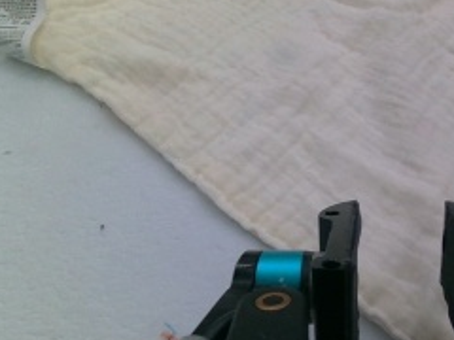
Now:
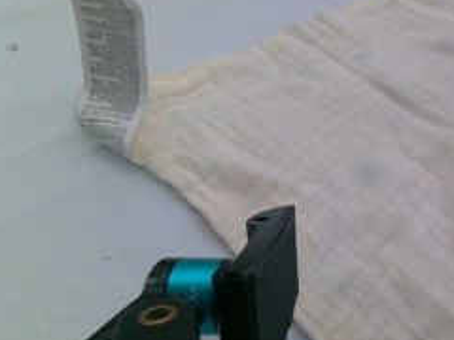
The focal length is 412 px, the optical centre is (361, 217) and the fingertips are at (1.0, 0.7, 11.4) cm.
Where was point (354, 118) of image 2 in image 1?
[274, 11]
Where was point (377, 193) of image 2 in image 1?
[292, 70]
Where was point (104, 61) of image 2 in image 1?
out of view
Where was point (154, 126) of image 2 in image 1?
[58, 31]
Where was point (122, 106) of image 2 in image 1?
[20, 13]
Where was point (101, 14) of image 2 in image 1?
out of view
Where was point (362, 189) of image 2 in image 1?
[277, 70]
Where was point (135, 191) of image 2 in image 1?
[39, 92]
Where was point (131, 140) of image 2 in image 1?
[30, 43]
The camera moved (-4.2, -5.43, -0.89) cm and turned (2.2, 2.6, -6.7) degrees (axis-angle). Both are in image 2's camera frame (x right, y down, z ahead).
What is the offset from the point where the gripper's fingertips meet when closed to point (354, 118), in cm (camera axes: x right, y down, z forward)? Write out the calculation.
Match in image 1: (274, 11)
Lens distortion: small
With the camera's turn undone = (274, 11) rotated by (-2.2, -2.6, 6.7) degrees = (280, 19)
Disparity in y = 19 - 118 = -99 px
Pixels from centre = 19 - 217 = -198 px
Depth = (focal length * move down - pixels from centre * move ahead) / disparity = (412 * (-5.43) - (-198) * (-0.89)) / (-99) = (-2237.16 - 176.22) / (-99) = -2413.38 / (-99) = 24.4 cm
Right of the camera = (x - centre x) * depth / focal length = (354 - 361) * 24.4 / 412 = -0.4 cm
Down from the camera = (y - centre y) * depth / focal length = (118 - 217) * 24.4 / 412 = -5.9 cm
From the fingertips = (right, down, depth) - fingertips = (-0.4, -5.9, 24.4) - (1.0, 0.7, 11.4) = (-1.4, -6.6, 13.0) cm
Between the fingers? no
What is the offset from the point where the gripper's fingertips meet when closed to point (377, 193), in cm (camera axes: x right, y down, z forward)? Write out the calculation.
Match in image 1: (292, 70)
Lens distortion: small
With the camera's turn undone = (292, 70) rotated by (-2.2, -2.6, 6.7) degrees = (290, 78)
Disparity in y = 78 - 193 = -115 px
Pixels from centre = 78 - 217 = -139 px
Depth = (focal length * move down - pixels from centre * move ahead) / disparity = (412 * (-5.43) - (-139) * (-0.89)) / (-115) = (-2237.16 - 123.71) / (-115) = -2360.87 / (-115) = 20.5 cm
Right of the camera = (x - centre x) * depth / focal length = (377 - 361) * 20.5 / 412 = 0.8 cm
Down from the camera = (y - centre y) * depth / focal length = (193 - 217) * 20.5 / 412 = -1.2 cm
From the fingertips = (right, down, depth) - fingertips = (0.8, -1.2, 20.5) - (1.0, 0.7, 11.4) = (-0.2, -1.9, 9.1) cm
Between the fingers? no
